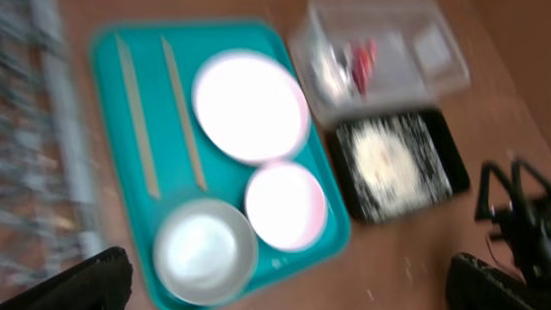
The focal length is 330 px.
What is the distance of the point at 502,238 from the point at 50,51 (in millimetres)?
571

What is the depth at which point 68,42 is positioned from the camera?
46.0 centimetres

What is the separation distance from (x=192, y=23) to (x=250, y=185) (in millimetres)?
275

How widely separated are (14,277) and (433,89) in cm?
64.4

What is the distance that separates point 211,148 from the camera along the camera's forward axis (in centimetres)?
48.7

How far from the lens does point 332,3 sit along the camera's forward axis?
53.5 centimetres

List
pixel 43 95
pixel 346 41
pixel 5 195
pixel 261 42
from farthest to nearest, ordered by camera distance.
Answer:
pixel 346 41 → pixel 261 42 → pixel 43 95 → pixel 5 195

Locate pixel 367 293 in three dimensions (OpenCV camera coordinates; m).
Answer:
(0.144, 0.216, 0.512)

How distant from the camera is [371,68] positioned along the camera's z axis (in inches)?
25.83

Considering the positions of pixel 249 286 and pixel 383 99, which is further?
pixel 383 99

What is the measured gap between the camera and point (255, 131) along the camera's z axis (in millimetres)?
515

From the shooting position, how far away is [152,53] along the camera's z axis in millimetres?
496

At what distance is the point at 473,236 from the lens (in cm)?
63.0

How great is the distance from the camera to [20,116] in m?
0.400

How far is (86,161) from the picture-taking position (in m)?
0.422

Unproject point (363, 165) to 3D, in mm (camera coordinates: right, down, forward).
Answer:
(156, 18, 579)

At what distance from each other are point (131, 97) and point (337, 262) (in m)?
0.387

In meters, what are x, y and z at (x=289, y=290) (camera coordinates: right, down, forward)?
(0.020, 0.191, 0.470)

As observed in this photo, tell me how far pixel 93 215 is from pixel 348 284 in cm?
36.6

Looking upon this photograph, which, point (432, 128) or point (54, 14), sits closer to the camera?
point (54, 14)

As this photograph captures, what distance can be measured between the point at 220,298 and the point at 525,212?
36.8cm

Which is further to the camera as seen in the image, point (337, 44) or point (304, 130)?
point (337, 44)

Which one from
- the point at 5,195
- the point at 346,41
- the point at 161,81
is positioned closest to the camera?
the point at 5,195
